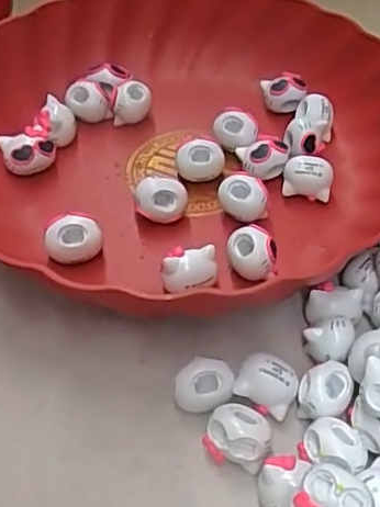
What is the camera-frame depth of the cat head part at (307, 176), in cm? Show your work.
Edges: (282, 178), (333, 178)
Real size parallel to the image plane ≈ 2.7 cm
Size in pixels = 333 - 282 = 51 px
Focal length ≈ 650 px
Depth = focal length * real size / size in pixels = 650 * 2.7 / 51 = 34.4 cm
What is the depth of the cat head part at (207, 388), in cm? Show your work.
Edges: (174, 384), (233, 384)
Real size parallel to the image plane ≈ 2.4 cm
Size in pixels = 233 - 174 = 59 px
Depth = focal length * real size / size in pixels = 650 * 2.4 / 59 = 26.4 cm
